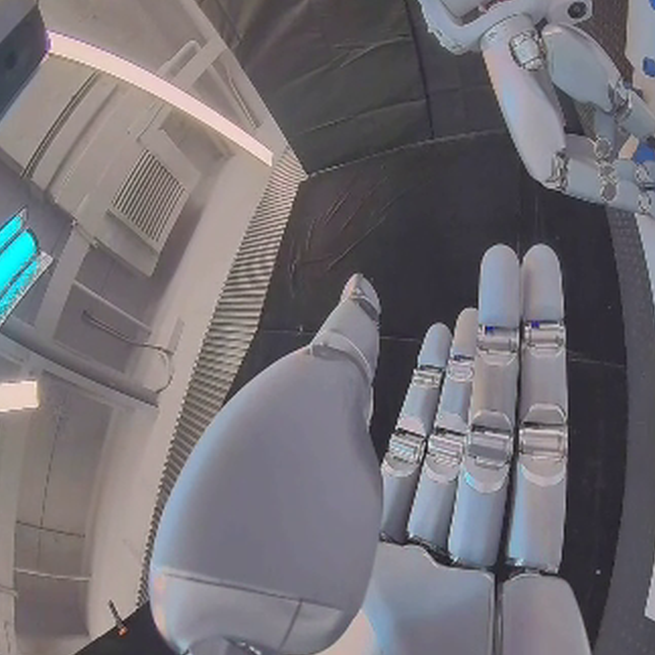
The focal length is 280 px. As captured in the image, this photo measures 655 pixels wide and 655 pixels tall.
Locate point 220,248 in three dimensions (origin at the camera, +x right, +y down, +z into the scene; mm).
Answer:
(-721, -439, 1779)

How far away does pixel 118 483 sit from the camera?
60.69 inches

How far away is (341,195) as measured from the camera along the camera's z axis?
1.246m

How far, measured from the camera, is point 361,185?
1193 mm

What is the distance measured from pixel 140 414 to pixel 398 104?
2087mm

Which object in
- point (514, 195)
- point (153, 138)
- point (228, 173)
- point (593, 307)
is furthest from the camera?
point (228, 173)

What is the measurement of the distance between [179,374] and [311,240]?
101.7 centimetres

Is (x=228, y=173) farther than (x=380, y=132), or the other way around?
(x=228, y=173)

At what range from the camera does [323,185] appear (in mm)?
1375

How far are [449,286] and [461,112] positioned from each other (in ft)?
2.124

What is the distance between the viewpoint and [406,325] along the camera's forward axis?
2.617 ft

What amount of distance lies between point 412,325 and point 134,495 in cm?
184.0

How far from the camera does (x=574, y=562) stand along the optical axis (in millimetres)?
326

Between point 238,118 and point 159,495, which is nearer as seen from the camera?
point 159,495

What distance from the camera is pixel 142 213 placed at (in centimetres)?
172.7

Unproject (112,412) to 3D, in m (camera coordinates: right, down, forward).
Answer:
(-1.797, 0.485, 1.851)

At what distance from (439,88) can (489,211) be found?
0.468 meters

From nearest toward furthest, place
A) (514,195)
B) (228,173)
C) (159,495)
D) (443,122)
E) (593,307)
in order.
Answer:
1. (593,307)
2. (514,195)
3. (443,122)
4. (159,495)
5. (228,173)

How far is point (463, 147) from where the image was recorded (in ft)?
3.111

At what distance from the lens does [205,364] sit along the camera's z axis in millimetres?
1400

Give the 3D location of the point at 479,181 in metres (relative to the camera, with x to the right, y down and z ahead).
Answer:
(0.518, -0.430, 0.840)

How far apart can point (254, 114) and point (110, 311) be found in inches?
75.88

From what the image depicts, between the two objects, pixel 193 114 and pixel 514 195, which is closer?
pixel 514 195
